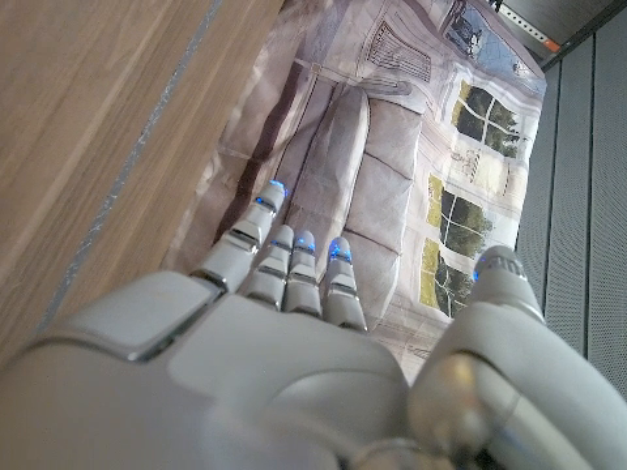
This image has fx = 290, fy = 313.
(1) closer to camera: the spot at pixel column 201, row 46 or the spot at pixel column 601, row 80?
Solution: That would be the spot at pixel column 201, row 46.
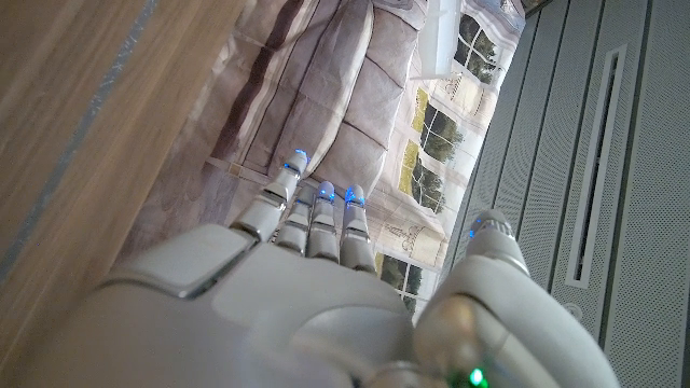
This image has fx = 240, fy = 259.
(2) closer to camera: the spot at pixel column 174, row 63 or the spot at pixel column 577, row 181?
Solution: That would be the spot at pixel column 174, row 63.
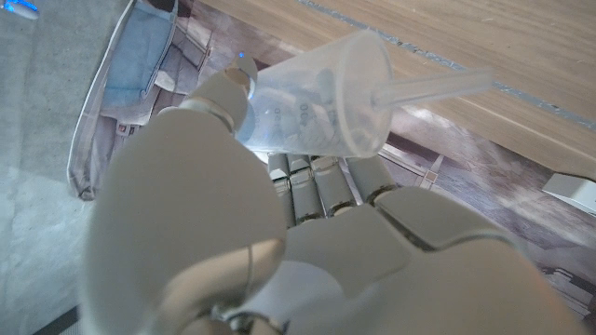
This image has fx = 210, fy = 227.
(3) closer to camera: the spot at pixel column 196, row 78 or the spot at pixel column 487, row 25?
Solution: That would be the spot at pixel column 487, row 25.
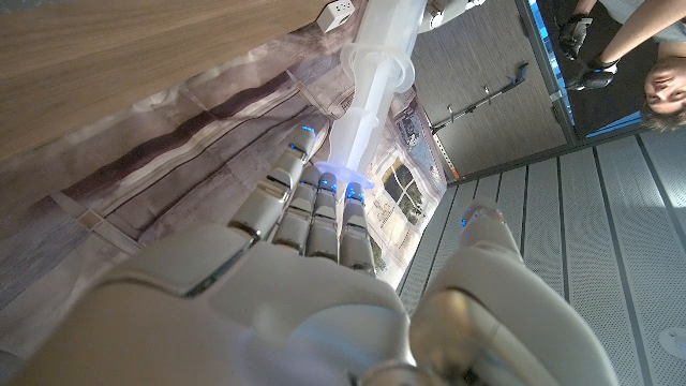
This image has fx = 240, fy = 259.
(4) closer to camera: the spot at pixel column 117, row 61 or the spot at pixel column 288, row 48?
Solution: That would be the spot at pixel column 117, row 61.
